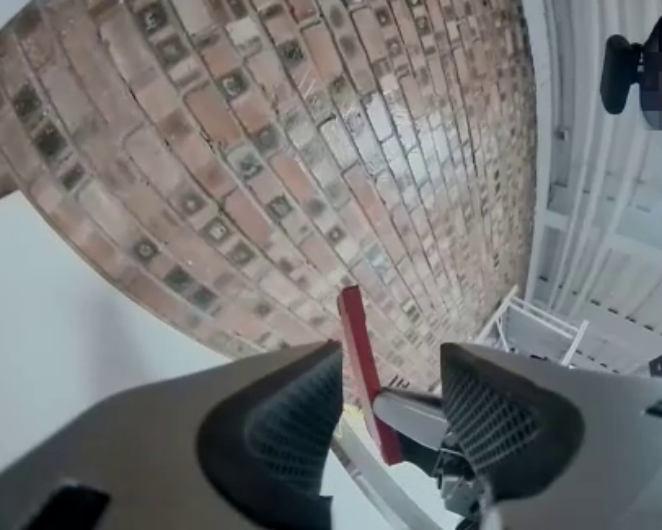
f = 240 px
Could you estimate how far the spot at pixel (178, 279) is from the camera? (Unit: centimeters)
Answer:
49.3 cm
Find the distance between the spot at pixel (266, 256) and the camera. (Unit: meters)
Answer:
0.567 m
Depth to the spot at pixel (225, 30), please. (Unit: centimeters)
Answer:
30.7 cm
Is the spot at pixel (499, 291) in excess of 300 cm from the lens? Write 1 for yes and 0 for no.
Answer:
0
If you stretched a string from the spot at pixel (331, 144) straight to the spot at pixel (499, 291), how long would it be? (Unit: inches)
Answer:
67.3 in
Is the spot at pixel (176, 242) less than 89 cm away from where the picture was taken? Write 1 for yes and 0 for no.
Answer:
1
